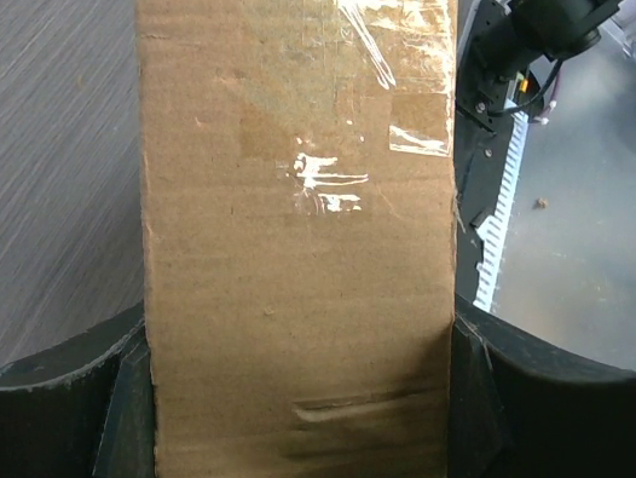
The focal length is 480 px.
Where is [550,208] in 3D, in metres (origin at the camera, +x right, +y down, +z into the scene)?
(0.280, -0.036, 0.567)

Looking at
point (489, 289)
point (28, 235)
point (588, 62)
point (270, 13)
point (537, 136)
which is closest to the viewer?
point (270, 13)

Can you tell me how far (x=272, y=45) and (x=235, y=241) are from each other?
3.7 cm

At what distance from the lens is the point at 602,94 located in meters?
0.690

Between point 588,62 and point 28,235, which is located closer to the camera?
point 28,235

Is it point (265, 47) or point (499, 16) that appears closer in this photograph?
point (265, 47)

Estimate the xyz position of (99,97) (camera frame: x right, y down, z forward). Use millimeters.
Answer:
(-165, -107, 353)

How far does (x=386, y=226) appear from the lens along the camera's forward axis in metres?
0.094

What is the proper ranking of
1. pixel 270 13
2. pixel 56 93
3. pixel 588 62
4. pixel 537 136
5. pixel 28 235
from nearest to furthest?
1. pixel 270 13
2. pixel 28 235
3. pixel 56 93
4. pixel 537 136
5. pixel 588 62

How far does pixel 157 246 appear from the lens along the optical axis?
8.7 cm

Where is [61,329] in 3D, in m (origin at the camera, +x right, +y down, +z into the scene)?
(-0.166, 0.058, 0.306)

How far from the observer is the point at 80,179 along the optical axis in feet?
1.094

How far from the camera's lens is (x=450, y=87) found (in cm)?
9.3

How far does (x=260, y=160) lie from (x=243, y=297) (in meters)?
0.026

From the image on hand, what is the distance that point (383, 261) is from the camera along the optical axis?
94 mm

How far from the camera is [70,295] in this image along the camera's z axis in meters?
0.313

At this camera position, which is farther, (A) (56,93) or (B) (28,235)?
(A) (56,93)

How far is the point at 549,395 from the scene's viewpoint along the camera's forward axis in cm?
6.1

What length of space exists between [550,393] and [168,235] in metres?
0.066

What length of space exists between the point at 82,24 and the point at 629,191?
69.3 cm

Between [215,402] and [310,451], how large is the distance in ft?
0.071

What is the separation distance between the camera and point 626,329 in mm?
576

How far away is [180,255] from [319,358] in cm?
3.3
